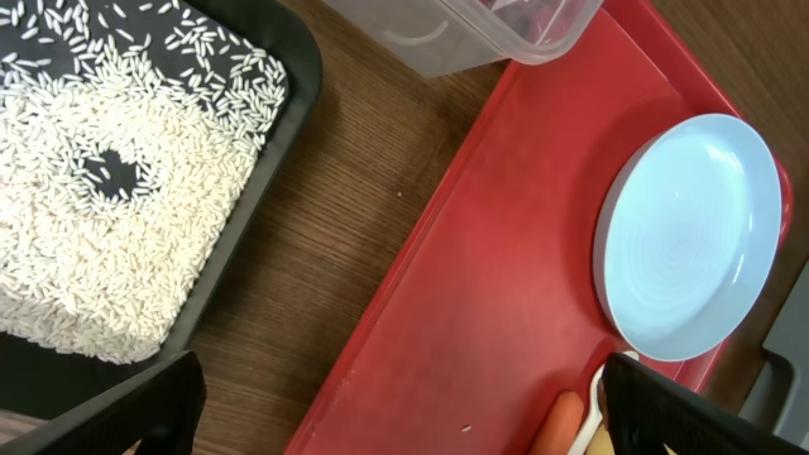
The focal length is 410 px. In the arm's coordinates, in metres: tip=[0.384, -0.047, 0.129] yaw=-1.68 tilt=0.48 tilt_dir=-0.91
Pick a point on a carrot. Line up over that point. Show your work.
Carrot: at (563, 421)
Spot straight below the gripper: (313, 257)
Error right in the image ≈ 0.169 m
Error up in the image ≈ -0.124 m
Image right, in the arm's axes = (cos(yaw), sin(yaw)) = (cos(-1.68), sin(-1.68)) = (-0.109, -0.994)
Image up, in the arm's axes = (-sin(yaw), cos(yaw)) = (0.994, -0.109)
Move = error right × image right + error up × image up = 0.169 × (-0.109, -0.994) + (-0.124) × (0.994, -0.109) = (-0.142, -0.154) m
Goal = tip + move = (0.384, -0.047) + (-0.142, -0.154) = (0.242, -0.201) m
Distance to move = √((-0.142)² + (-0.154)²) = 0.209 m
Lined up to begin with (within 0.02 m)? 0.209 ≥ 0.02, so no
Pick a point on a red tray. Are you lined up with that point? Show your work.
Red tray: at (484, 334)
Spot straight below the gripper: (313, 257)
Error right in the image ≈ 0.110 m
Error up in the image ≈ -0.057 m
Image right, in the arm's axes = (cos(yaw), sin(yaw)) = (cos(-1.68), sin(-1.68)) = (-0.109, -0.994)
Image up, in the arm's axes = (-sin(yaw), cos(yaw)) = (0.994, -0.109)
Move = error right × image right + error up × image up = 0.110 × (-0.109, -0.994) + (-0.057) × (0.994, -0.109) = (-0.069, -0.103) m
Goal = tip + move = (0.384, -0.047) + (-0.069, -0.103) = (0.315, -0.150) m
Distance to move = √((-0.069)² + (-0.103)²) = 0.124 m
Lined up (within 0.02 m)? 0.124 ≥ 0.02, so no
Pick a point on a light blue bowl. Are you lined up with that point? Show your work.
Light blue bowl: at (689, 220)
Spot straight below the gripper: (313, 257)
Error right in the image ≈ 0.289 m
Error up in the image ≈ 0.014 m
Image right, in the arm's axes = (cos(yaw), sin(yaw)) = (cos(-1.68), sin(-1.68)) = (-0.109, -0.994)
Image up, in the arm's axes = (-sin(yaw), cos(yaw)) = (0.994, -0.109)
Move = error right × image right + error up × image up = 0.289 × (-0.109, -0.994) + 0.014 × (0.994, -0.109) = (-0.018, -0.289) m
Goal = tip + move = (0.384, -0.047) + (-0.018, -0.289) = (0.366, -0.336) m
Distance to move = √((-0.018)² + (-0.289)²) = 0.290 m
Lined up (within 0.02 m)? 0.290 ≥ 0.02, so no
